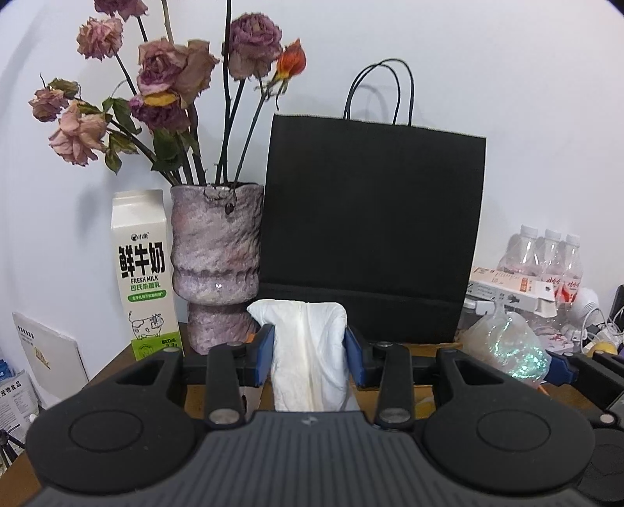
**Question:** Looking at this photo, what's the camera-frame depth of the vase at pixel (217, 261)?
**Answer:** I'd estimate 32.9 cm.

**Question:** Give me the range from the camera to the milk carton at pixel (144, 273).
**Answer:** 31.3 cm.

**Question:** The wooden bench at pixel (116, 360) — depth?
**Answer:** Estimated at 33.9 cm.

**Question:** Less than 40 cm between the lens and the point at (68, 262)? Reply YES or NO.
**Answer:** NO

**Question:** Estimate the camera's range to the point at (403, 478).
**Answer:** Maybe 4.0 cm.

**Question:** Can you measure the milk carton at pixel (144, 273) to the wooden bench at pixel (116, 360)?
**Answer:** That's roughly 15.7 cm.

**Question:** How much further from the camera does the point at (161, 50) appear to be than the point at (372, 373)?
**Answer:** by 8.8 cm

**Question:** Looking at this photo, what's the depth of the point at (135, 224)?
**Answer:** I'd say 29.5 cm.

